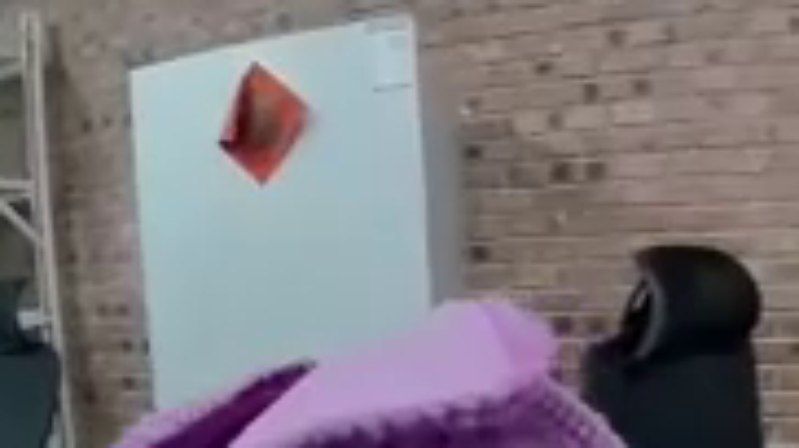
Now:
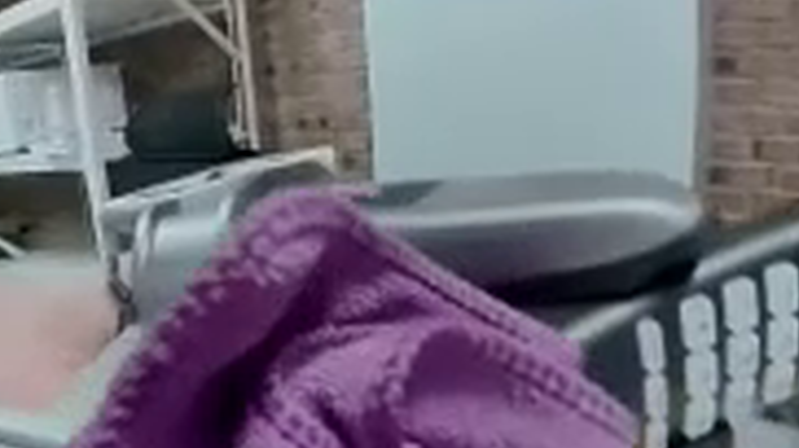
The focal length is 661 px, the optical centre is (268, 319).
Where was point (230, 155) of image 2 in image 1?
[20, 348]
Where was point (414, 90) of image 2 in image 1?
[184, 295]
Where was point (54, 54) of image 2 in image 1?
out of view
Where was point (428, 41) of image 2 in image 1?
[194, 251]
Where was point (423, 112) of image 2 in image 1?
[192, 315]
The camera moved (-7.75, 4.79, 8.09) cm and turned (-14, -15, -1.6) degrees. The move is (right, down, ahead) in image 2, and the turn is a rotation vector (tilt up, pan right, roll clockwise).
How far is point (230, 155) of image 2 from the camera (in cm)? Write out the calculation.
Same point in image 1: (20, 348)
Lens distortion: too large to triangulate
Estimated depth ~ 134.0 cm
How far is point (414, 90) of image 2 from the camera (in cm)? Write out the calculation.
Same point in image 1: (184, 295)
Lens distortion: too large to triangulate
Estimated depth ~ 100.8 cm
